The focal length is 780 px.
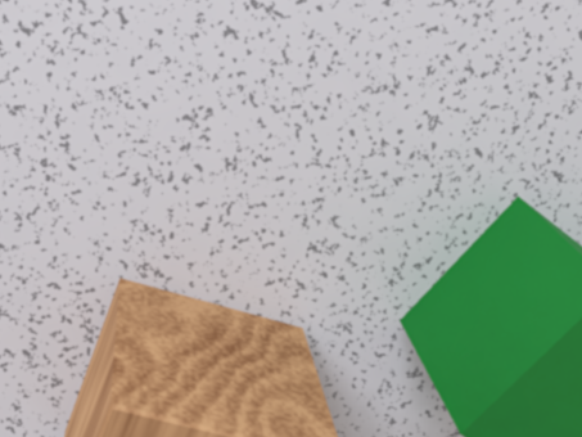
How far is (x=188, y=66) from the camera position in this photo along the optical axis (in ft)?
0.492

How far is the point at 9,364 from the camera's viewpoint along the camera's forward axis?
6.78 inches

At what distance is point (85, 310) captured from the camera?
0.169 m

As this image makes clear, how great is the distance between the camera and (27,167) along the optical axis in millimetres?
153

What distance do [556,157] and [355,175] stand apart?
0.044 meters

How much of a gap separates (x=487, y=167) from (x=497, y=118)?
11mm

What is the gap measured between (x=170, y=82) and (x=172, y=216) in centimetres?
2.9

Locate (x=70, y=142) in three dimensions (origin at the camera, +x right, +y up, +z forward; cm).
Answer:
(-4.4, 1.5, 15.3)

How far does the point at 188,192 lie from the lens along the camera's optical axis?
0.530 ft

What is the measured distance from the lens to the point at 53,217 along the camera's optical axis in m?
0.159

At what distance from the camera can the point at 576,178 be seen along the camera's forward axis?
0.175 metres

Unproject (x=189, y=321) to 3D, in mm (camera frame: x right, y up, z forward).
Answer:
(-21, -22, 162)

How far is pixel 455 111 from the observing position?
164 mm
